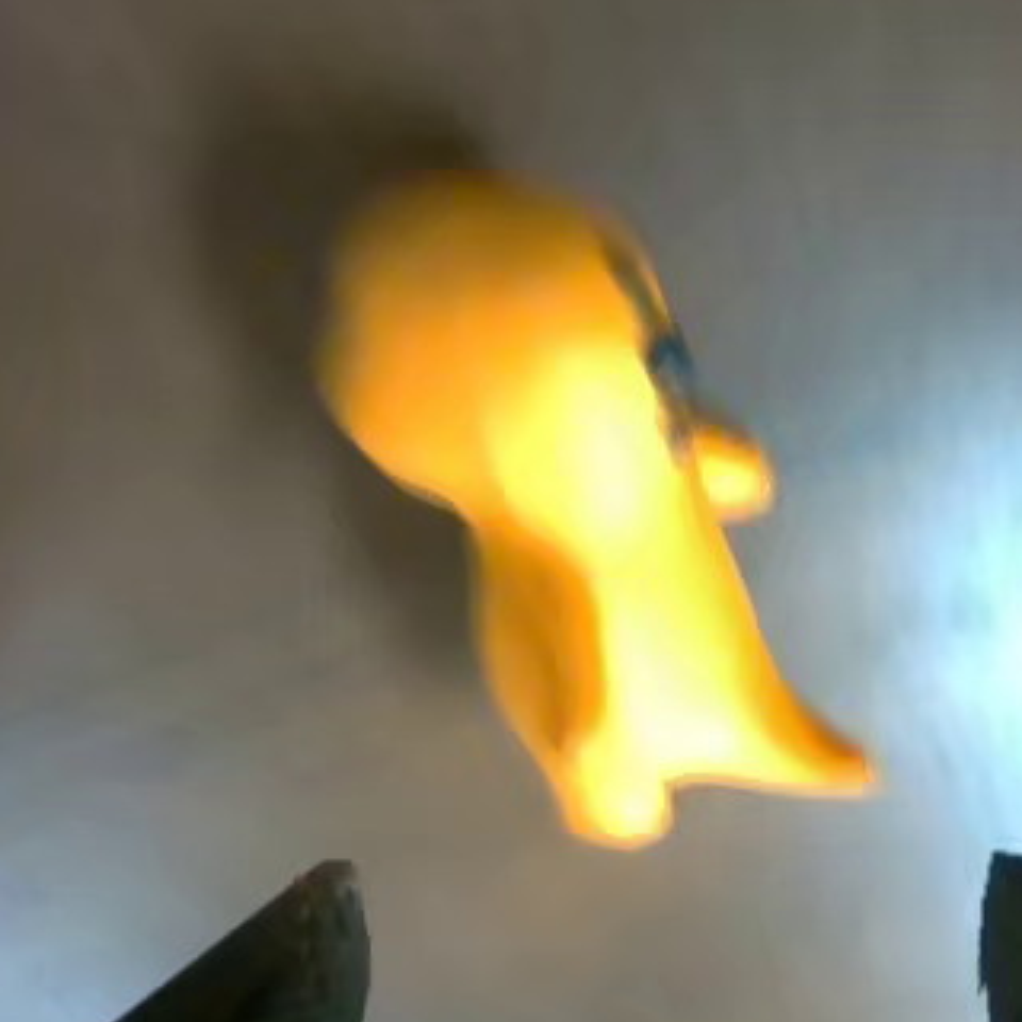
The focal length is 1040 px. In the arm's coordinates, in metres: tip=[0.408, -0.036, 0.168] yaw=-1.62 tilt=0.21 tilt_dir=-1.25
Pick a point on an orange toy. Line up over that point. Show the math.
Orange toy: at (506, 352)
Going straight down, the gripper lands at: (532, 512)
Offset right in the picture ≈ -0.004 m
Offset up in the picture ≈ 0.032 m
Picture right, in the arm's axes = (cos(yaw), sin(yaw)) = (cos(-1.62), sin(-1.62)) = (-0.049, -0.999)
Picture up, in the arm's axes = (-sin(yaw), cos(yaw)) = (0.999, -0.049)
Move = offset right × picture right + offset up × picture up = -0.004 × (-0.049, -0.999) + 0.032 × (0.999, -0.049) = (0.032, 0.002) m
New position = tip + move = (0.408, -0.036) + (0.032, 0.002) = (0.440, -0.034) m
Length of the move = √(0.032² + 0.002²) = 0.032 m
Lined up before moving (within 0.02 m)? 0.032 ≥ 0.02, so no
